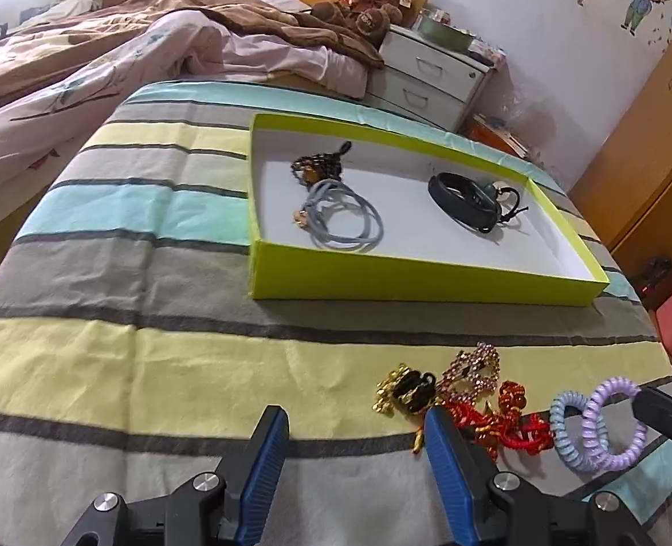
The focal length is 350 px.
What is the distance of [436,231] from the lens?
0.246 m

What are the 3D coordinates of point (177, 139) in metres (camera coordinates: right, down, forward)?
(-0.123, -0.107, 0.243)

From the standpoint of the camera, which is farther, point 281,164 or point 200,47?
point 200,47

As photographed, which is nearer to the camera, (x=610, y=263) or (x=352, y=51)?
(x=610, y=263)

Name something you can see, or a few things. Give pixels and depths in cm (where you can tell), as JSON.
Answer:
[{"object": "striped cloth", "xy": [134, 357], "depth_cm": 12.2}, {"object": "red knotted cord", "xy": [513, 426]}, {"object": "black band", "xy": [464, 200]}, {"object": "pink rhinestone clip", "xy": [470, 372], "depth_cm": 16.0}, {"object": "dark bead bracelet", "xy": [318, 165]}, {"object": "green tray", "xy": [421, 280], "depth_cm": 17.4}]

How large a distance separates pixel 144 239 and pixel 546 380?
0.244 m

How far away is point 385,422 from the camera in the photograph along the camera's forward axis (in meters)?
0.138

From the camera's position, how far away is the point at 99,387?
0.108 metres

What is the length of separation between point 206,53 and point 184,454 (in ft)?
2.668

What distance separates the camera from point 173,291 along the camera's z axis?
149 mm

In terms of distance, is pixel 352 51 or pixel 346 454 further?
pixel 352 51

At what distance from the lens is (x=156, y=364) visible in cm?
12.4

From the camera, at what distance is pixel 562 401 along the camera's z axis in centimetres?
16.6

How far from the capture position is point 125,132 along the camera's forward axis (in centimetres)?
23.7

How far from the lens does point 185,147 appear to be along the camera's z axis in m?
0.237

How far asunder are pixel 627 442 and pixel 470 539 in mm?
216

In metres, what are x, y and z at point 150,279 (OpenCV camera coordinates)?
(-0.087, 0.000, 0.149)

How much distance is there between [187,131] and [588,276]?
361 millimetres
